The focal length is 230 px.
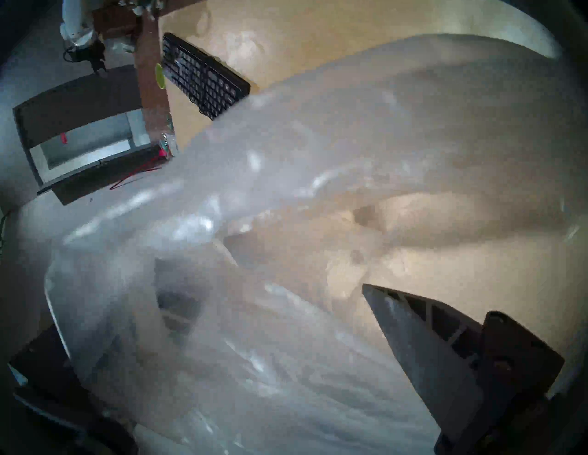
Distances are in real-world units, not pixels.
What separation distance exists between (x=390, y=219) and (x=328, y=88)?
224 millimetres

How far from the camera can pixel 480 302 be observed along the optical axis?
290mm

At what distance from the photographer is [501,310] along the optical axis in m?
0.266

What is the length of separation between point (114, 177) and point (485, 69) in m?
4.357

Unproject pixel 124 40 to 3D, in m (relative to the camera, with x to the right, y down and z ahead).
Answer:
(-2.332, -2.613, 2.409)

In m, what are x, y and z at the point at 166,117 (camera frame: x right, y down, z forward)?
(-1.698, -1.488, 2.858)

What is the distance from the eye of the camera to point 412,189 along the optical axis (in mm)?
302

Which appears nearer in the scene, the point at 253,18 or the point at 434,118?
the point at 434,118

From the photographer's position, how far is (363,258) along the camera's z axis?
1.409 ft

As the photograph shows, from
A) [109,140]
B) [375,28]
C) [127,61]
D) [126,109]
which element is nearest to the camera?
[375,28]

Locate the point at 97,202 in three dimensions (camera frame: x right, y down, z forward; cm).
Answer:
(-272.7, -32.9, 280.1)

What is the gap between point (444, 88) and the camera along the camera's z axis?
21.7 cm

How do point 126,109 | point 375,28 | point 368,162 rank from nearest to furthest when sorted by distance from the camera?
point 375,28
point 368,162
point 126,109

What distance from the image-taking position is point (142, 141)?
14.591ft

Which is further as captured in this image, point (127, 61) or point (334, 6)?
point (127, 61)

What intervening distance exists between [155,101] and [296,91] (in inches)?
141.30

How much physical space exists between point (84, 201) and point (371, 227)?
400.3 centimetres

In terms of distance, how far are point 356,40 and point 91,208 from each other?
146.38 inches

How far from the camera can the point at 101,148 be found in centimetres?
477.9

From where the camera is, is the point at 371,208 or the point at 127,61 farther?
the point at 127,61

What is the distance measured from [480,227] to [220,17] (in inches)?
23.95

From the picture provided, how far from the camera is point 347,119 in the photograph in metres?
0.319

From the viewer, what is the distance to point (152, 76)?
2.664m
